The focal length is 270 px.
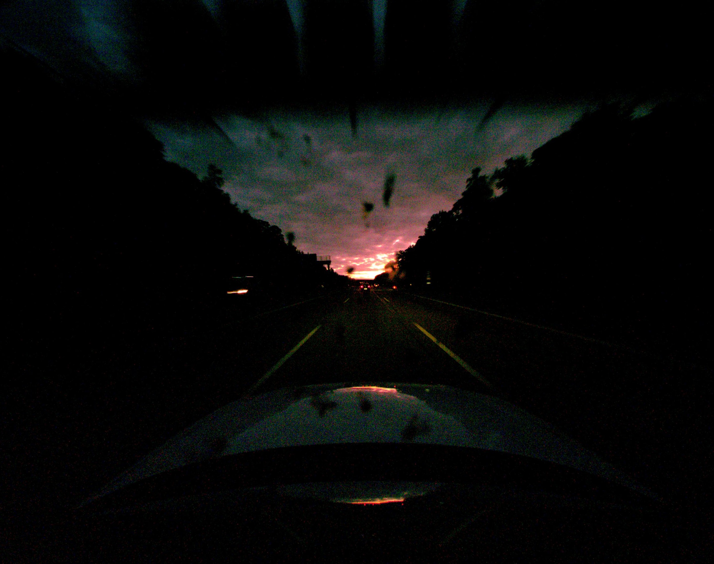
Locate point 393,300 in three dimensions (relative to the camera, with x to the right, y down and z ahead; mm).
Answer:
(2563, 1605, 21578)

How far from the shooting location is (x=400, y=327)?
8788 millimetres

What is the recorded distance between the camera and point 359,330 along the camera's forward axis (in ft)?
27.6

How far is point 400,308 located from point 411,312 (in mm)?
2700

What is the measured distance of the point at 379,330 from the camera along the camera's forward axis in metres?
8.21

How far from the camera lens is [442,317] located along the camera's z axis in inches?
434

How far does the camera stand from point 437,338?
7.00 metres

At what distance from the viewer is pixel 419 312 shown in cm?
1270

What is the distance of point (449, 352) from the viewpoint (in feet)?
18.4

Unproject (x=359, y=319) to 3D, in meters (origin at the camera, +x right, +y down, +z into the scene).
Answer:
(-0.08, 1.58, 10.89)

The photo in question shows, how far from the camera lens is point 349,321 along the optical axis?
10346 mm

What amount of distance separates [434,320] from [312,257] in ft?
159

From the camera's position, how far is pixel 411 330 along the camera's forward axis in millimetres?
8267

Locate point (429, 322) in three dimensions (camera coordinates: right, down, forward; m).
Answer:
(2.43, 1.51, 9.64)
